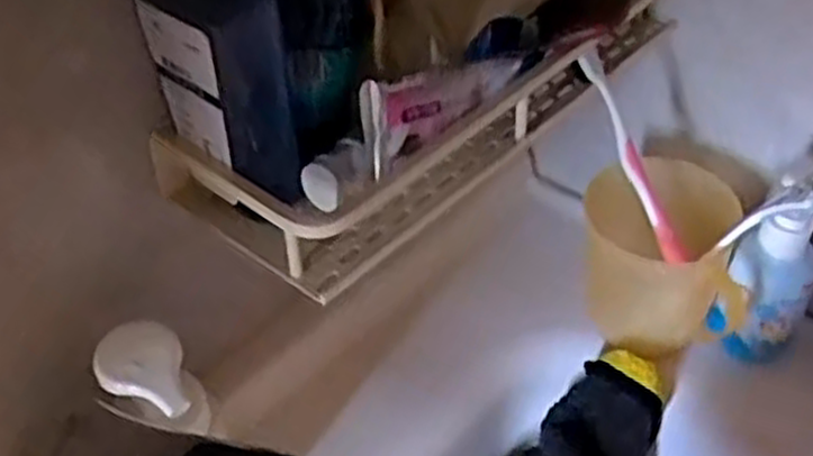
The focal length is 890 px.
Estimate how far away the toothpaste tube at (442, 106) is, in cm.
42.3
